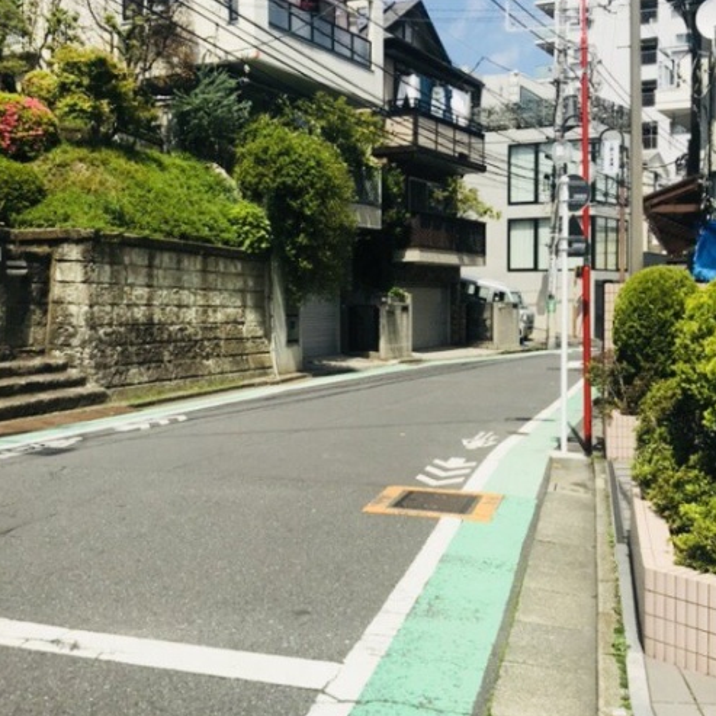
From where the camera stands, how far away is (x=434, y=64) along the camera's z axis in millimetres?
33972

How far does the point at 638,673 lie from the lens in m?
4.11

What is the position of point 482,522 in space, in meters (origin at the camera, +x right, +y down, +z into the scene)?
(1.03, 1.35, 7.41)

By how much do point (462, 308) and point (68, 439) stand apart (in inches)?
1065

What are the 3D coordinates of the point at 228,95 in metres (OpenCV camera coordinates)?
(-3.15, -6.40, 21.66)

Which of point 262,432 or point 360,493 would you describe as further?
point 262,432

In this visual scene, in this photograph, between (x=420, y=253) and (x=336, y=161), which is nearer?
(x=336, y=161)

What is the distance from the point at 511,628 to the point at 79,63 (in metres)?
15.9

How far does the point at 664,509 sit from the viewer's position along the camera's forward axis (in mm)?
5245

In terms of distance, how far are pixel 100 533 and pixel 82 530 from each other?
0.18 meters

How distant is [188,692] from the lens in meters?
4.07

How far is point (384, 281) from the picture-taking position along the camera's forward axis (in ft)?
99.6

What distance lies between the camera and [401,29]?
32900 mm

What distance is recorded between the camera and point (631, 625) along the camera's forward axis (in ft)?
15.5

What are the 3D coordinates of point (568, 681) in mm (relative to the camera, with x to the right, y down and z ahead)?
(1025, 1577, 4398)

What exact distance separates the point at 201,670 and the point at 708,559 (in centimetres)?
246

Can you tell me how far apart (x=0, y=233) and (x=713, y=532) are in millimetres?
12236

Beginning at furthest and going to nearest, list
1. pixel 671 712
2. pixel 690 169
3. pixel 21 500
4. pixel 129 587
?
1. pixel 690 169
2. pixel 21 500
3. pixel 129 587
4. pixel 671 712

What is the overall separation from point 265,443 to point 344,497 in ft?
10.1

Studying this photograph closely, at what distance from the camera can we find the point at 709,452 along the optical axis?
5130 millimetres

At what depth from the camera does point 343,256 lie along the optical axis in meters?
21.6

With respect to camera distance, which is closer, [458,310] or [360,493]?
[360,493]

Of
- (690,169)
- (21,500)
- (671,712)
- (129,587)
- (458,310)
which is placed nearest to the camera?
(671,712)
